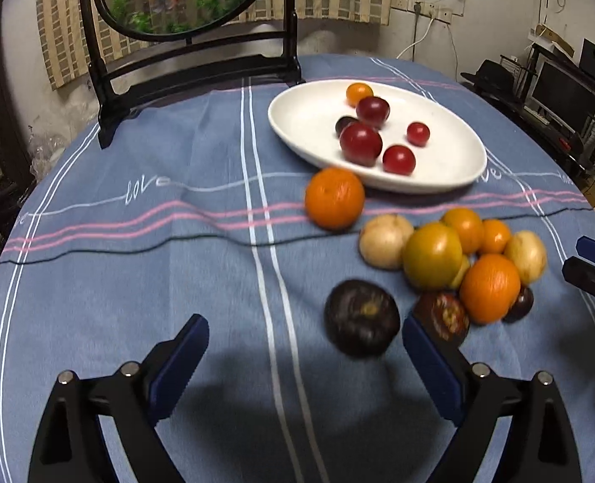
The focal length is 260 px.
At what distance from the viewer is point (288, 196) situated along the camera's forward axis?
21.4 cm

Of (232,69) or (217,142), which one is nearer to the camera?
(217,142)

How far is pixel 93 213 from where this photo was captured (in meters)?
0.211

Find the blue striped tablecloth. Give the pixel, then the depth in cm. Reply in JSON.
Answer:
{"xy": [158, 238], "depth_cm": 18.4}

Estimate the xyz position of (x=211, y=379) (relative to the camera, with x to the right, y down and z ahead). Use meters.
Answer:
(-0.050, 0.079, 0.128)

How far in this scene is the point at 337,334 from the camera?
0.437 feet

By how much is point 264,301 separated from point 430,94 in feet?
1.477

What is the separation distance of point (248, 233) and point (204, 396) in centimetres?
12.0

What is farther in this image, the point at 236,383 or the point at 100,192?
the point at 100,192

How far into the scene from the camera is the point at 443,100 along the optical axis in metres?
0.356

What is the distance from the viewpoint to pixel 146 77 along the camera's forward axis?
2.596 ft

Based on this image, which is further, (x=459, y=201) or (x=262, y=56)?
(x=262, y=56)

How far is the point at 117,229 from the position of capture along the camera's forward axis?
197 mm

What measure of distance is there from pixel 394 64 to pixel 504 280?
22.97 inches

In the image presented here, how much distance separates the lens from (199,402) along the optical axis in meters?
0.118

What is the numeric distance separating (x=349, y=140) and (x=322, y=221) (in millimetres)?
89

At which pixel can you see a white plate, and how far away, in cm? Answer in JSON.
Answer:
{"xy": [305, 121], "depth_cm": 28.7}

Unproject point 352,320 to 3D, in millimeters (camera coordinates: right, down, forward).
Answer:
(29, 42, 131)

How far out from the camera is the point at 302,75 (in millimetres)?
416

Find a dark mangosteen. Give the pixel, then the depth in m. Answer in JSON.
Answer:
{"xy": [362, 323], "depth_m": 0.129}
